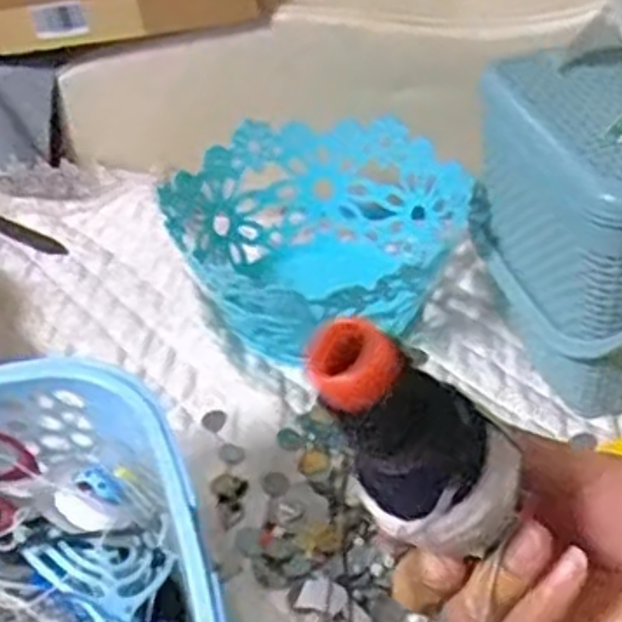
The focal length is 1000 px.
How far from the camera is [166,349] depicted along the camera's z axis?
808 mm

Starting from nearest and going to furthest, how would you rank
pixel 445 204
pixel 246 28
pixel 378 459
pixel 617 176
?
pixel 378 459, pixel 617 176, pixel 445 204, pixel 246 28

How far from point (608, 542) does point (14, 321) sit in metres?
0.639

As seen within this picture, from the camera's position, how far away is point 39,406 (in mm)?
588

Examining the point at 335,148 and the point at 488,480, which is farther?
the point at 335,148

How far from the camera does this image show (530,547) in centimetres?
30.3

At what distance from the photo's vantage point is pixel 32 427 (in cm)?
59.6

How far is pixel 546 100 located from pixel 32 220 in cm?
52.5

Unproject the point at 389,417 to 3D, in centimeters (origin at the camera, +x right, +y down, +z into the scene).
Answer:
(2.2, 2.9, 27.3)

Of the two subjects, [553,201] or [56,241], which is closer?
[553,201]

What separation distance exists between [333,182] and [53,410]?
0.391 meters

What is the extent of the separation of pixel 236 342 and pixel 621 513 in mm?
502

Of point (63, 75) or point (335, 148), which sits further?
point (63, 75)

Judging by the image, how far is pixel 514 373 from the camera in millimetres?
776

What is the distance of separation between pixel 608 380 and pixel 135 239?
44.1 centimetres

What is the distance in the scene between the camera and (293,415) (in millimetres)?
743

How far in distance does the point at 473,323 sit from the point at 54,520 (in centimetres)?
39.8

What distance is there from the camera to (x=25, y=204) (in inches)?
38.80

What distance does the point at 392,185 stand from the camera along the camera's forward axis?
33.69 inches

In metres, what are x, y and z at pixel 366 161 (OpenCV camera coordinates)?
(0.049, -0.130, 0.875)

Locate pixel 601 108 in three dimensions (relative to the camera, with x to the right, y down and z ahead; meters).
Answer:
(0.196, -0.135, 0.674)

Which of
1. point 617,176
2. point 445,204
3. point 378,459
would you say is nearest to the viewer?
point 378,459

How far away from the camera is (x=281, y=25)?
90.8 cm
